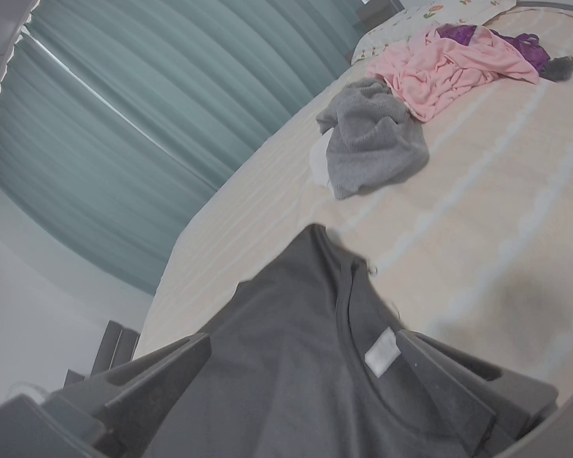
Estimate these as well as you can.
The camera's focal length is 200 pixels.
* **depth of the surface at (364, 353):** 141 millimetres
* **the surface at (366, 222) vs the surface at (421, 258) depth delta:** 71 millimetres
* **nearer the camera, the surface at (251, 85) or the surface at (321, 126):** the surface at (321, 126)
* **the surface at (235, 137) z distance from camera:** 1333 millimetres
